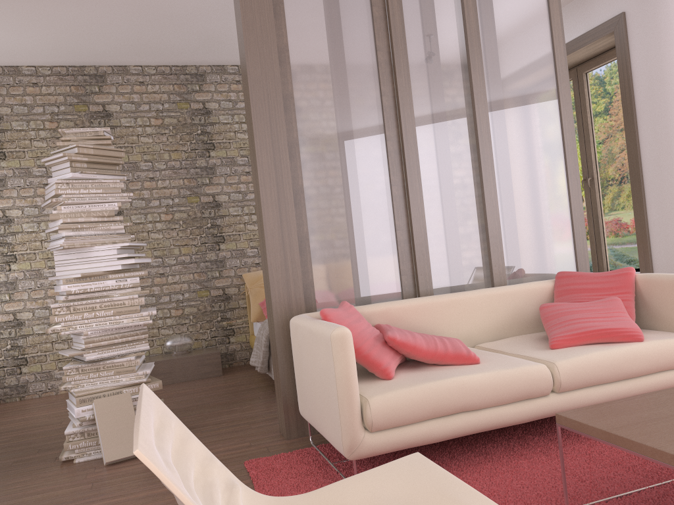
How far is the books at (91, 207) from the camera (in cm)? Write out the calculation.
Edges: (53, 208), (121, 206)
True size: about 44.7 cm
Apparent size = sqrt((121 - 53)^2 + (208 - 206)^2) = 68 px
Focal length: about 580 px
Distance from the camera = focal length * true size / apparent size = 580 * 44.7 / 68 = 381.3 cm
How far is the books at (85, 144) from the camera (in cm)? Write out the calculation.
Edges: (56, 142), (112, 144)
True size: about 37.4 cm
Apparent size = sqrt((112 - 56)^2 + (144 - 142)^2) = 56 px
Distance from the camera = focal length * true size / apparent size = 580 * 37.4 / 56 = 387.4 cm
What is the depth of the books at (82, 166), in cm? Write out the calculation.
Edges: (51, 166), (122, 166)
True size: about 47.0 cm
Apparent size = 122 - 51 = 71 px
Distance from the camera = focal length * true size / apparent size = 580 * 47.0 / 71 = 383.9 cm
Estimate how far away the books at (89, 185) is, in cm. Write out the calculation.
Edges: (46, 186), (124, 184)
True size: about 51.1 cm
Apparent size = sqrt((124 - 46)^2 + (186 - 184)^2) = 78 px
Distance from the camera = focal length * true size / apparent size = 580 * 51.1 / 78 = 380.0 cm
